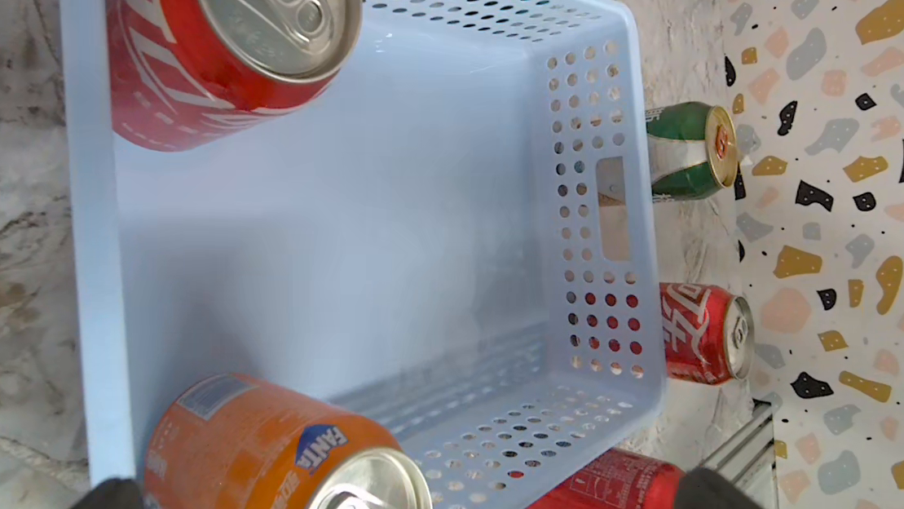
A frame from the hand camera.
### what sideways move puts the gripper in line with the orange can seen at [290, 493]?
Left: 0.034m.

### Identify whether the red can seen at [708, 320] is left or right of the gripper in the image.
Right.

### Is the gripper going to be short of the red can seen at [708, 320] even after moving 0.11m in the direction it points?
Yes.

